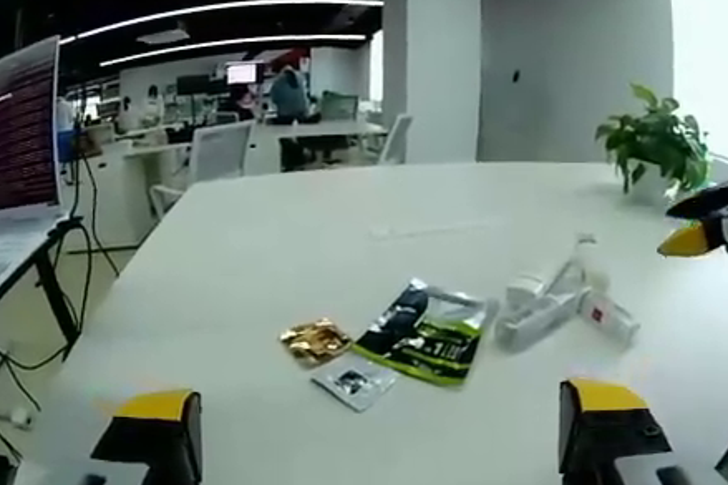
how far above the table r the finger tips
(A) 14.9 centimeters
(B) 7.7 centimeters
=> A
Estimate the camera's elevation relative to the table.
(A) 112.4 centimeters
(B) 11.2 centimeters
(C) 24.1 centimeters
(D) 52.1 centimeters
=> C
